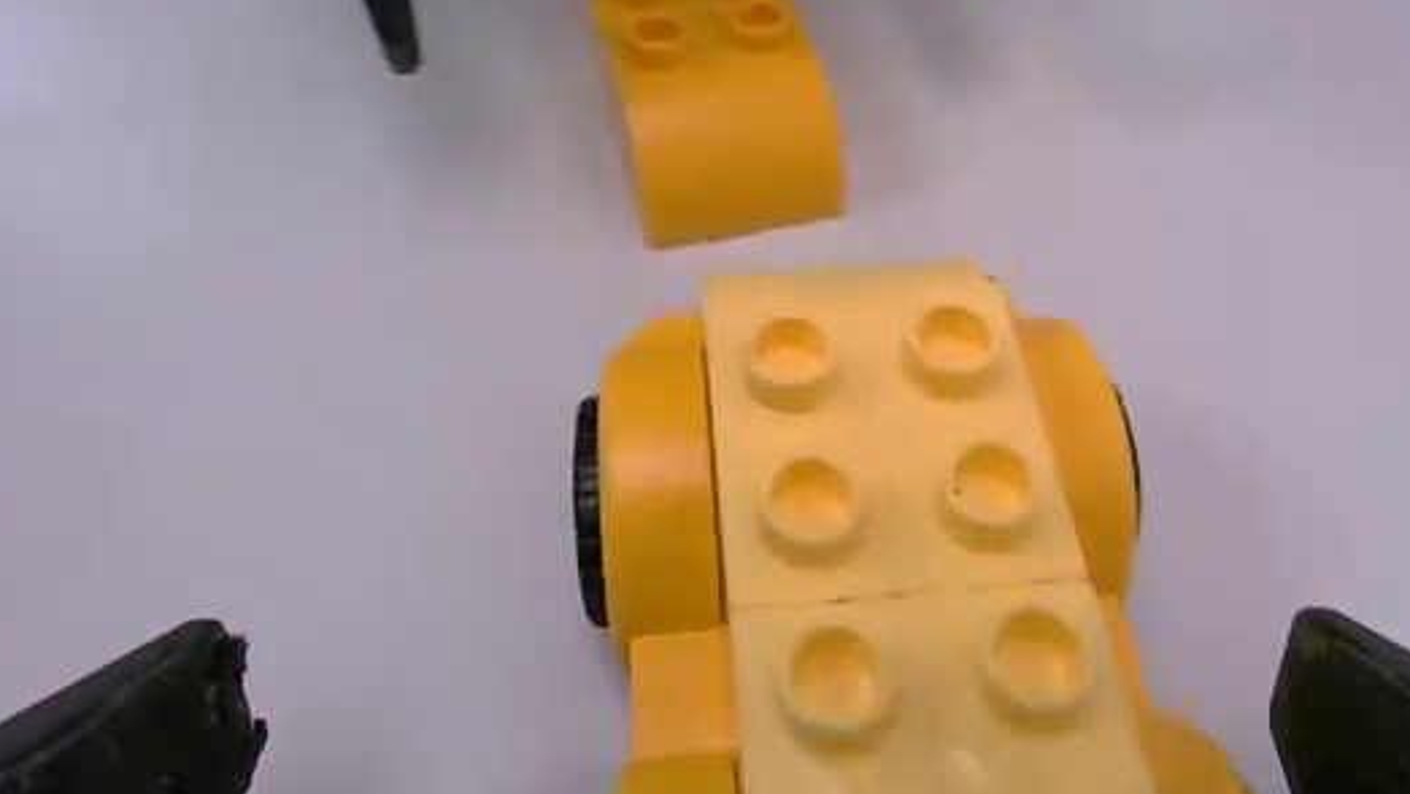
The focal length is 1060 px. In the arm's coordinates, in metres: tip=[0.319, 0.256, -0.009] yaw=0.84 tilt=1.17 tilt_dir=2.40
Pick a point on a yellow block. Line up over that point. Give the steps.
Yellow block: pixel (717, 74)
Going straight down, the gripper lands at: (762, 676)
Offset right in the image ≈ -0.007 m
Offset up in the image ≈ 0.097 m
Image right, in the arm's axes = (cos(yaw), sin(yaw)) = (cos(0.84), sin(0.84)) = (0.667, 0.745)
Image up, in the arm's axes = (-sin(yaw), cos(yaw)) = (-0.745, 0.667)
Move = offset right * image right + offset up * image up = -0.007 * (0.667, 0.745) + 0.097 * (-0.745, 0.667) = (-0.077, 0.059) m
New position = tip + move = (0.319, 0.256) + (-0.077, 0.059) = (0.242, 0.315) m
Distance to move = sqrt((-0.077)^2 + 0.059^2) = 0.097 m
Lined up before the move (within 0.02 m)? 0.097 >= 0.02, so no
